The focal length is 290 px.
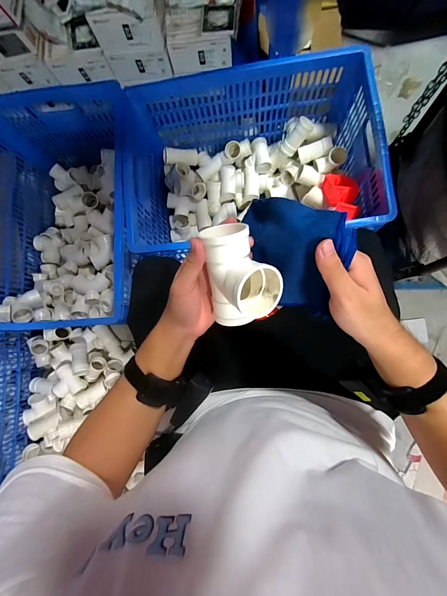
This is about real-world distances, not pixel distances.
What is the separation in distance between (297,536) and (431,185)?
841mm

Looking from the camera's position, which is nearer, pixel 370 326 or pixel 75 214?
pixel 370 326

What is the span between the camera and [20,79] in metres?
0.851

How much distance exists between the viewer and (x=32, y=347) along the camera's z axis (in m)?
1.036

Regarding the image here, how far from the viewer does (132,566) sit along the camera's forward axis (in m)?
0.179

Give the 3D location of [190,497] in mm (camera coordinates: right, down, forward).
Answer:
(-27, 166, 239)

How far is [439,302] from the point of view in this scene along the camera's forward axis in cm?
100.8

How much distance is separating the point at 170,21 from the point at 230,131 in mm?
313

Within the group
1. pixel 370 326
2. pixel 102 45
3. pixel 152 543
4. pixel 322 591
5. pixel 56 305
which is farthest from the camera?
pixel 56 305

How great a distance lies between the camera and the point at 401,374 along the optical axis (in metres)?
0.287

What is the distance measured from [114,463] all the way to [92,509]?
92mm

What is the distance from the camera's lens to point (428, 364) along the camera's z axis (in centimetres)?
28.6

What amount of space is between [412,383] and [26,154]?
1262mm

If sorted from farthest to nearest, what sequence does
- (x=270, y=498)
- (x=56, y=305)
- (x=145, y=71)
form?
(x=56, y=305), (x=145, y=71), (x=270, y=498)

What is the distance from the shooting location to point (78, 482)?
294 millimetres

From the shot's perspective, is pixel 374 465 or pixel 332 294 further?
pixel 374 465

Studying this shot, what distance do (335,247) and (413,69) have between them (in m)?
1.221

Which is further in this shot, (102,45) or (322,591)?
(102,45)

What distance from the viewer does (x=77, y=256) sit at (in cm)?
99.5

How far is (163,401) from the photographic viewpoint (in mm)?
356

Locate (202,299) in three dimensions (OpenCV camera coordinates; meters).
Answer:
(-0.026, 0.002, 0.358)

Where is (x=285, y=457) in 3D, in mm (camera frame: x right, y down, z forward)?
(62, 159, 285)

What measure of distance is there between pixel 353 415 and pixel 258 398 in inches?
6.00
